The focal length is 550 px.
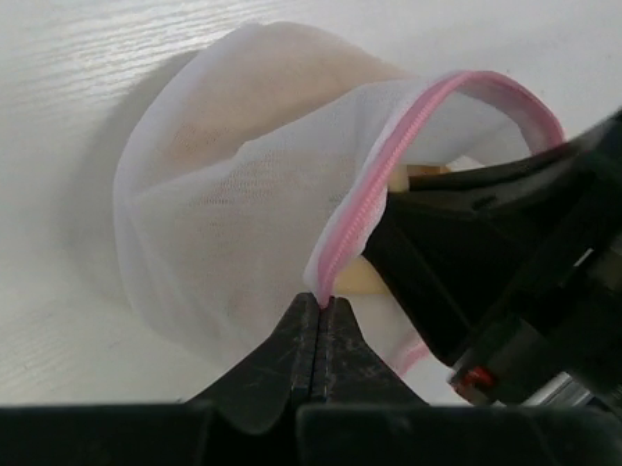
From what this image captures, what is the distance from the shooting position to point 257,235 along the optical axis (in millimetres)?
212

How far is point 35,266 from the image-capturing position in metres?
0.221

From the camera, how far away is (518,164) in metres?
0.173

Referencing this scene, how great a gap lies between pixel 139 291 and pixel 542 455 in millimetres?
222

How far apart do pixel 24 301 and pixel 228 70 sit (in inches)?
5.09

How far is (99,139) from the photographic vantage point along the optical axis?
0.227 meters

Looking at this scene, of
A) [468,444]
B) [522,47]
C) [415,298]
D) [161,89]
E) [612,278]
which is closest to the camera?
[468,444]

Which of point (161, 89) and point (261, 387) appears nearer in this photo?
point (261, 387)

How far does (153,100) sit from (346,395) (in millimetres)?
191

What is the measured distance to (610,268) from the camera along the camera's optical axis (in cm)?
12.9

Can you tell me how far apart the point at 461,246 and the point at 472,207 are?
1.7 centimetres

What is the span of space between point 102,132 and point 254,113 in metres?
0.067

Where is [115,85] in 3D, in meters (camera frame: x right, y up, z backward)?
(-0.080, 0.060, -0.228)

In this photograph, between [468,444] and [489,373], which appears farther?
[489,373]

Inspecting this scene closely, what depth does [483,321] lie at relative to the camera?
16.5 centimetres

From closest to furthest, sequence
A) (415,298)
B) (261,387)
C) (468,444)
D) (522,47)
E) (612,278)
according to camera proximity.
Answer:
(468,444) → (261,387) → (612,278) → (415,298) → (522,47)

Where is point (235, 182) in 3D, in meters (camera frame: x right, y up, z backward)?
(-0.029, 0.019, -0.212)

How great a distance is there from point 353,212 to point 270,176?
7.4cm

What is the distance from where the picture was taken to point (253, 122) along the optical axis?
25.3cm

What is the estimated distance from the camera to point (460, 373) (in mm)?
178

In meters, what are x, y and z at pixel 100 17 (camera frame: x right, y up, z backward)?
(-0.083, 0.086, -0.222)

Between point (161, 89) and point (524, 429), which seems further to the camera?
point (161, 89)

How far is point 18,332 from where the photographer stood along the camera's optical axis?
22.0 cm
